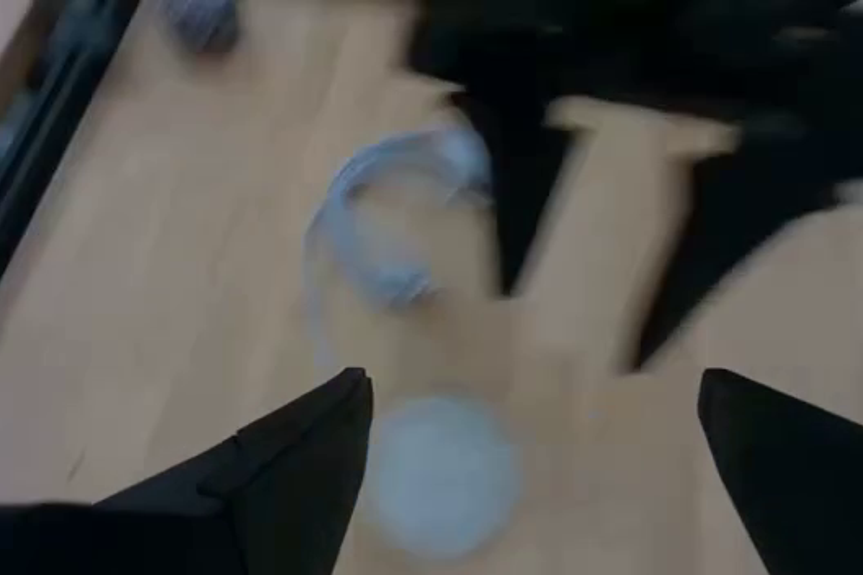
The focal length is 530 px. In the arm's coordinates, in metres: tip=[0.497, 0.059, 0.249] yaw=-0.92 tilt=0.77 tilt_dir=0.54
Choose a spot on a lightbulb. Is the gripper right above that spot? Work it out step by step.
Lightbulb: at (440, 474)
Spot straight below the gripper: (464, 487)
Offset right in the image ≈ -0.015 m
Offset up in the image ≈ 0.007 m
Image right, in the arm's axes = (cos(yaw), sin(yaw)) = (cos(-0.92), sin(-0.92)) = (0.606, -0.796)
Image up, in the arm's axes = (-sin(yaw), cos(yaw)) = (0.796, 0.606)
Move = offset right × image right + offset up × image up = -0.015 × (0.606, -0.796) + 0.007 × (0.796, 0.606) = (-0.004, 0.016) m
Target = tip + move = (0.497, 0.059) + (-0.004, 0.016) = (0.493, 0.075) m
Distance to move = √((-0.004)² + 0.016²) = 0.016 m
Lined up (within 0.02 m)? 0.016 < 0.02, so yes
